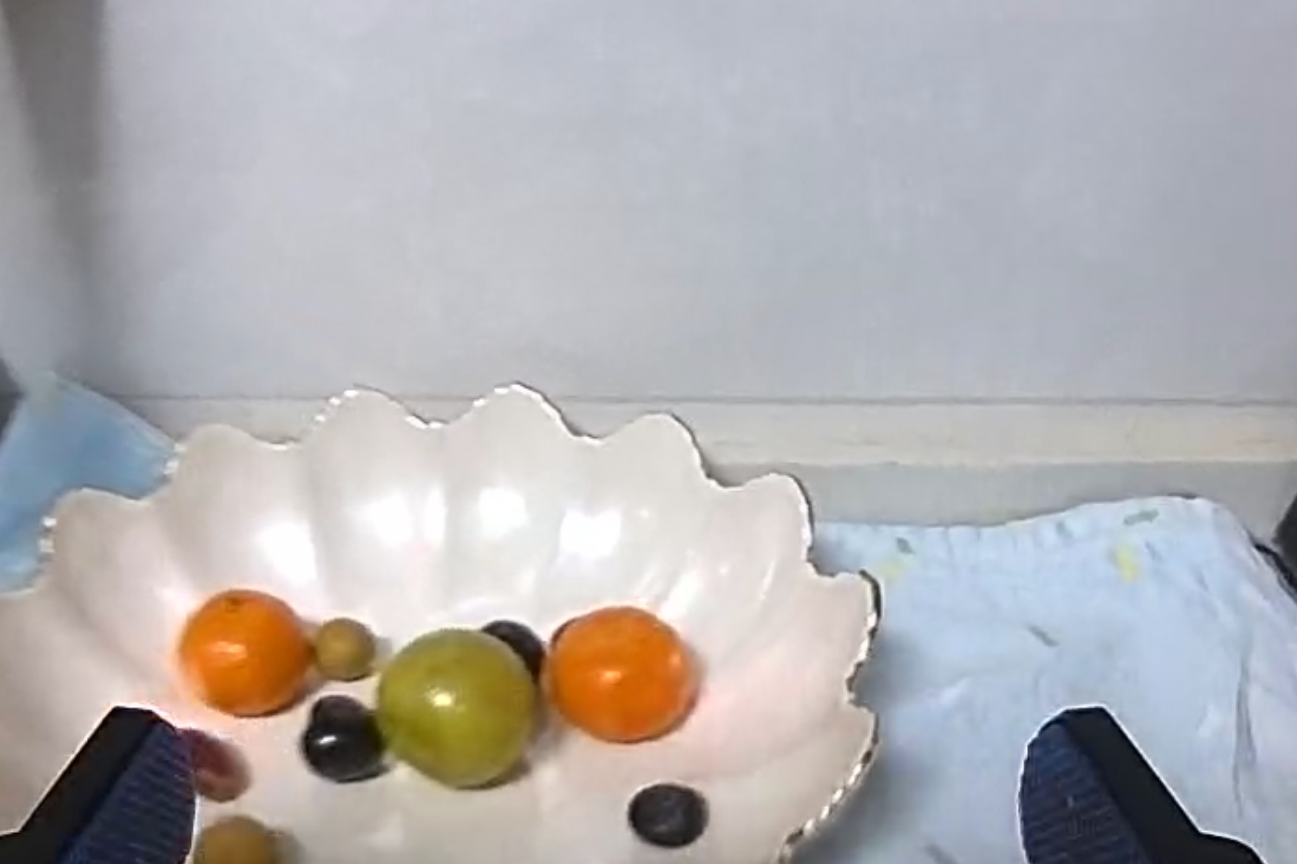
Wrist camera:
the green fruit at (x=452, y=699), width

approx. 0.049 meters

